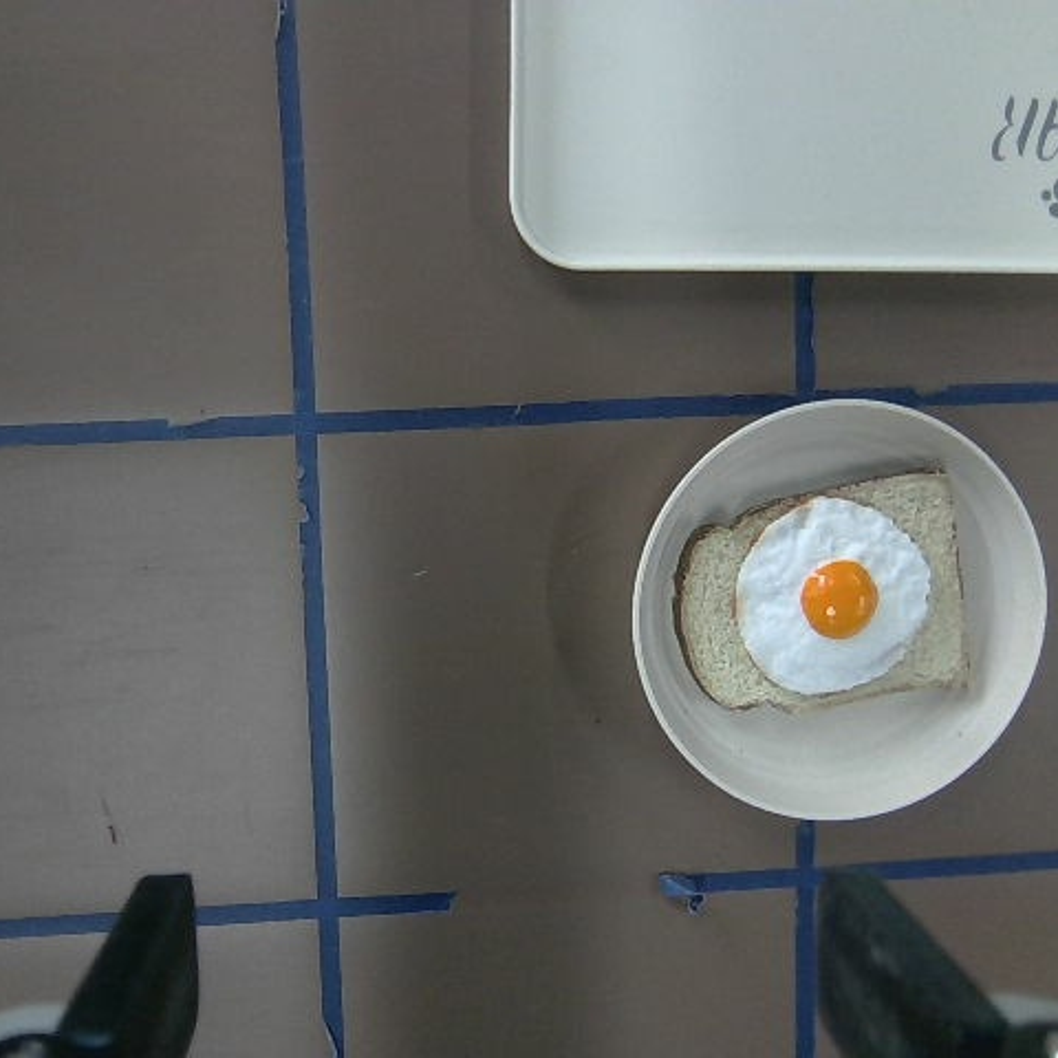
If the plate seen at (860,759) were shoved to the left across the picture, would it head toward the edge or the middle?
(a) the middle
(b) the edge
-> (a) the middle
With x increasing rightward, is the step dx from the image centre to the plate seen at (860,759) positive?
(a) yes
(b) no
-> (a) yes
